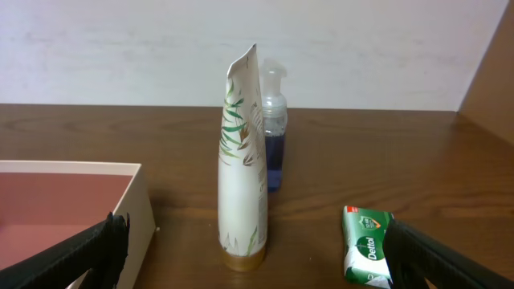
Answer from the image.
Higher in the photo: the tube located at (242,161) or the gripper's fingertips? the tube located at (242,161)
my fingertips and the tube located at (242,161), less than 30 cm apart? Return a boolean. true
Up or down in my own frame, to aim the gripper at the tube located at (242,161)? down
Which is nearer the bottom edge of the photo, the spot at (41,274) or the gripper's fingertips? the spot at (41,274)
